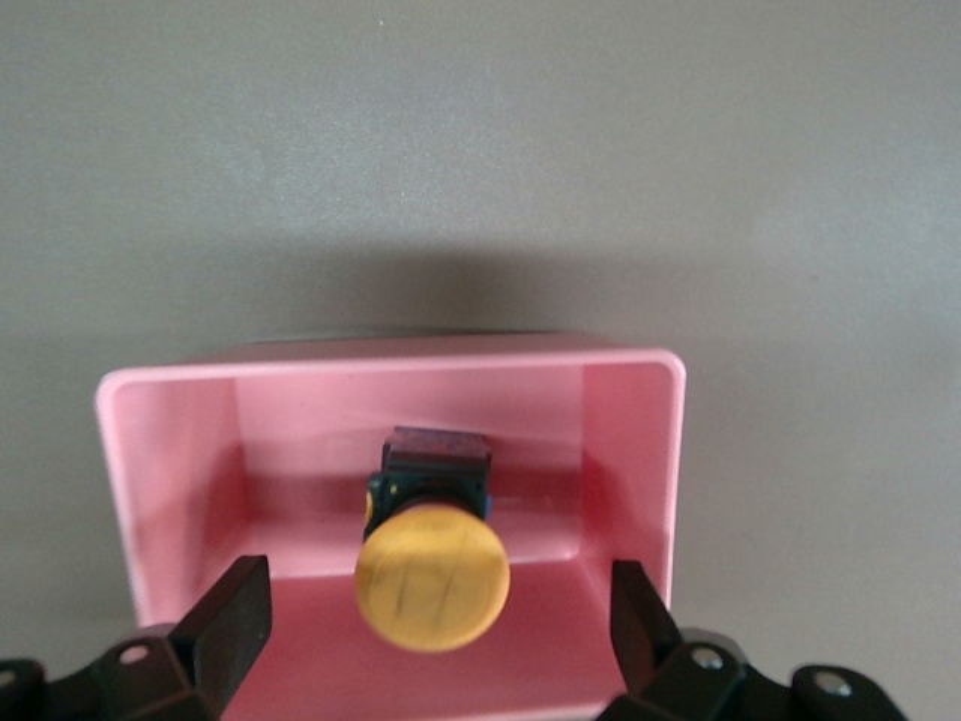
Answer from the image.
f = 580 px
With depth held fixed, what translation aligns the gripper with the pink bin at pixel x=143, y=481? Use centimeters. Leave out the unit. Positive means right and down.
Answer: (-7.5, -3.2)
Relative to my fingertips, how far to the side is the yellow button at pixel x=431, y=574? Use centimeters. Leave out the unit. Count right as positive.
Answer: -0.2
